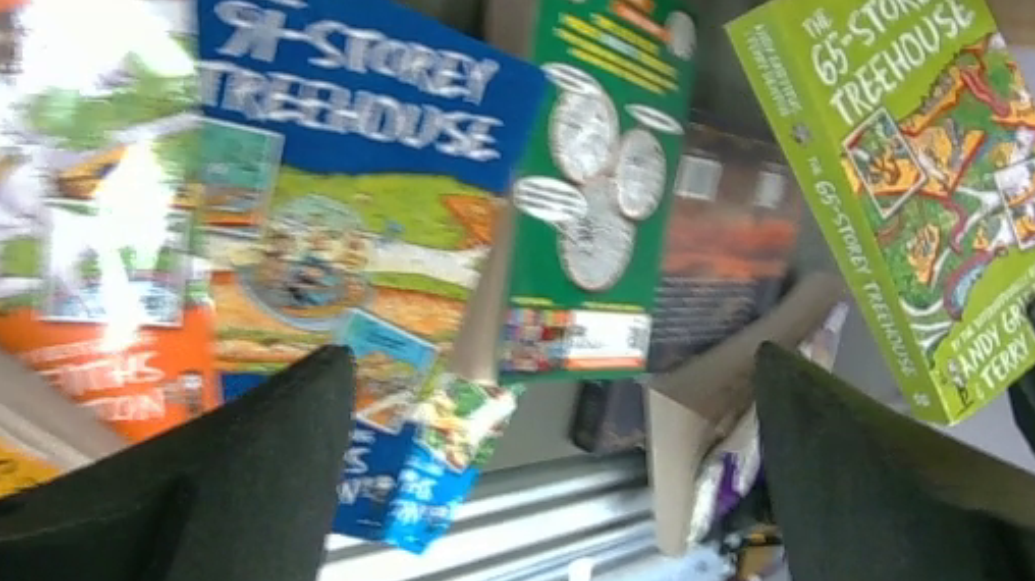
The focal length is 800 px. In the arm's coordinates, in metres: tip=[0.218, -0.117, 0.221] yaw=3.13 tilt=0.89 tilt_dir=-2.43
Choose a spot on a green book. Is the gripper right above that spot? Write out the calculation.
Green book: pixel (950, 204)
Spot straight below the gripper: (206, 192)
Gap right in the image ≈ 0.278 m
Gap up in the image ≈ -0.030 m
Image right, in the arm's axes = (cos(yaw), sin(yaw)) = (cos(3.13), sin(3.13)) = (-1.000, 0.012)
Image up, in the arm's axes = (-sin(yaw), cos(yaw)) = (-0.012, -1.000)
Move = gap right × image right + gap up × image up = 0.278 × (-1.000, 0.012) + (-0.030) × (-0.012, -1.000) = (-0.278, 0.033) m
Target = tip + move = (0.218, -0.117) + (-0.278, 0.033) = (-0.060, -0.084) m
Length of the move = √((-0.278)² + 0.033²) = 0.280 m
Lined up (within 0.02 m)? 0.280 ≥ 0.02, so no
